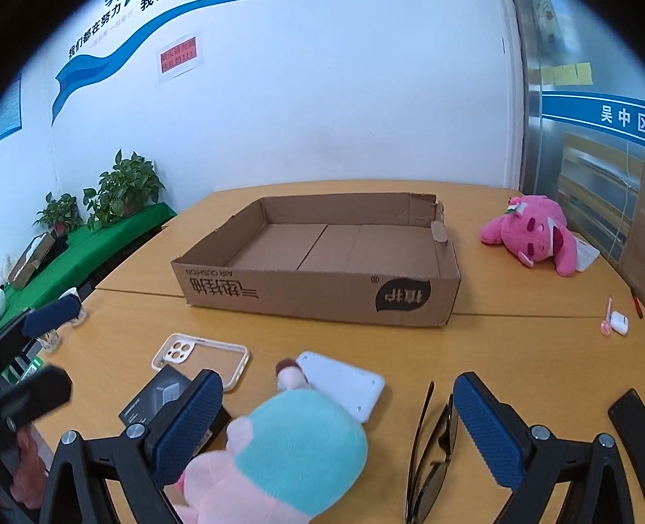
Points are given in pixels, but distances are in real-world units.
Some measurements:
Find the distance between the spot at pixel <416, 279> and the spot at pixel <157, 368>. 37.2 centimetres
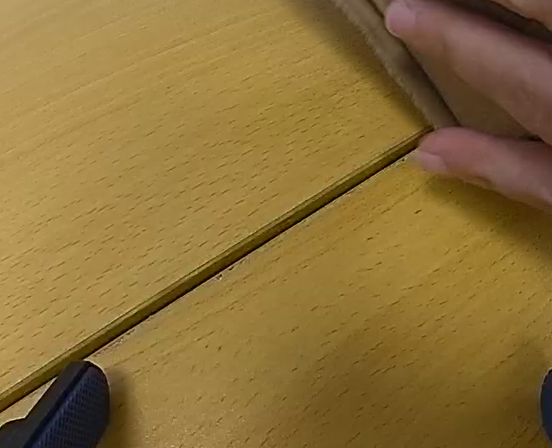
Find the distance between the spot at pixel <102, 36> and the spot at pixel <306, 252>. 13.8 centimetres
